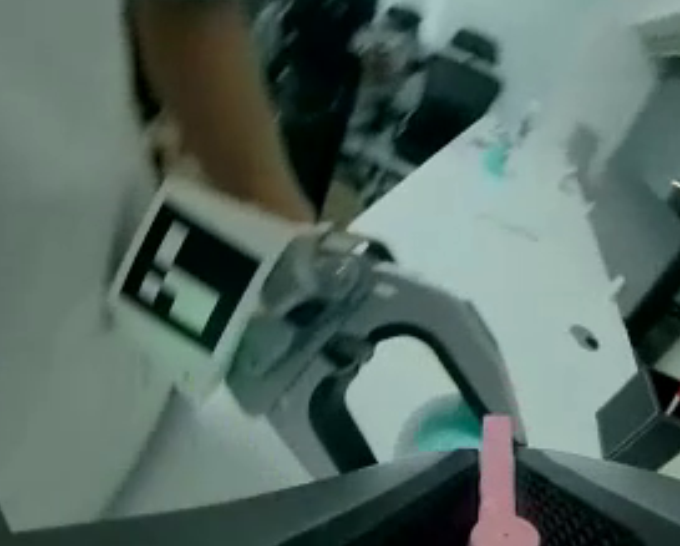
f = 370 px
How far away from the viewer does the spot at pixel (173,310) sit? [centimetres] -> That's 17.9 cm.
How far away from the viewer does the spot at pixel (290,390) sit? [centimetres] -> That's 19.2 cm.
How far away from the viewer does the spot at pixel (409,108) sit? [centimetres] -> That's 224.3 cm.
